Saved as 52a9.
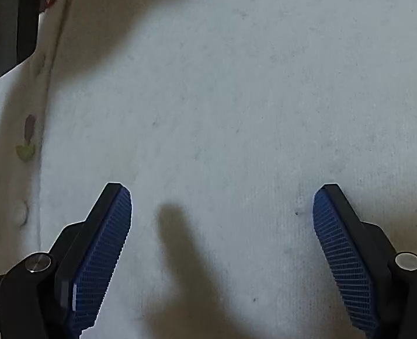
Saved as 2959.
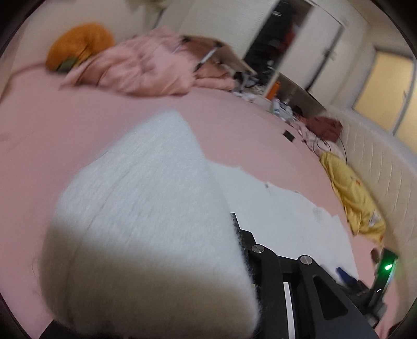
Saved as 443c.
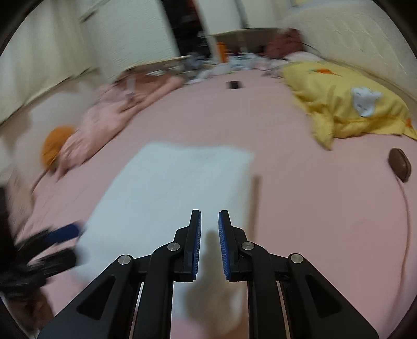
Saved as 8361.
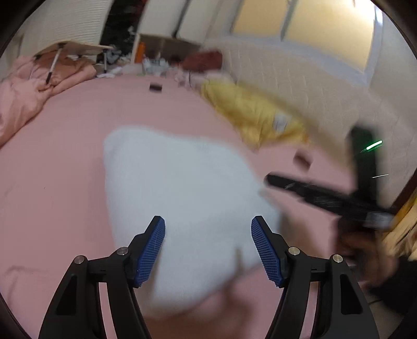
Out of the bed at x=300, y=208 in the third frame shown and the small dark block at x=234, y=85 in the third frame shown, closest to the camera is the bed.
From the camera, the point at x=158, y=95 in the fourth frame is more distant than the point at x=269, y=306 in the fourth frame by fifty centimetres.
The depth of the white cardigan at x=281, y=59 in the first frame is thirteen centimetres.
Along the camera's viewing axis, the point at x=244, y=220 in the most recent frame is eighteen centimetres out.
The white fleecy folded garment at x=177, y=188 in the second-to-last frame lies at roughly twenty centimetres from the camera.
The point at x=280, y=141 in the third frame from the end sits sixty-six centimetres from the camera.
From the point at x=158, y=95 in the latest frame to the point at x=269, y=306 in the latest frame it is eighty-one centimetres.
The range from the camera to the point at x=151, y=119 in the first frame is sixteen centimetres.
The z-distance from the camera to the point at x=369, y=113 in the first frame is twelve centimetres.
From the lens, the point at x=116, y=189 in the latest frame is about fifteen centimetres away.
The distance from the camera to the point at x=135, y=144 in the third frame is fifty-one centimetres.
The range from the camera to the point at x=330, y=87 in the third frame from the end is one hundred five centimetres.
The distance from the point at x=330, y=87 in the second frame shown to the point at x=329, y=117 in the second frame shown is thirty-two centimetres.
